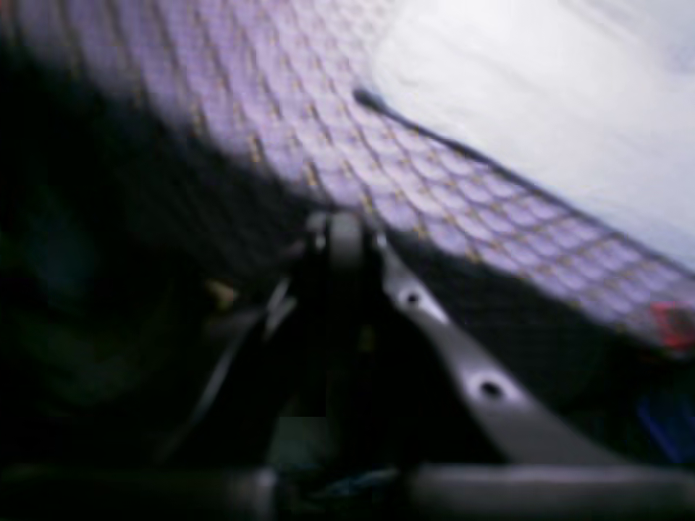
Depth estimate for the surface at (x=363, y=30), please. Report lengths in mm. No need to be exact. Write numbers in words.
Three hundred eighty-two millimetres.
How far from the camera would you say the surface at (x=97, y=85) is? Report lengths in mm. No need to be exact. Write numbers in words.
Two hundred thirty-nine millimetres.
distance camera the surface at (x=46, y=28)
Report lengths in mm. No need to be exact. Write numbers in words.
Two hundred thirty-nine millimetres.
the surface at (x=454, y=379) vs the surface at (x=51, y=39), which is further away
The surface at (x=51, y=39).
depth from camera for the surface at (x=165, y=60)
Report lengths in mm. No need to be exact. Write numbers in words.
Two hundred sixty-five millimetres.
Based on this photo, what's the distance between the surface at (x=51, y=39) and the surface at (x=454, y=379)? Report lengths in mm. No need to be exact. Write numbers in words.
Three hundred nine millimetres.
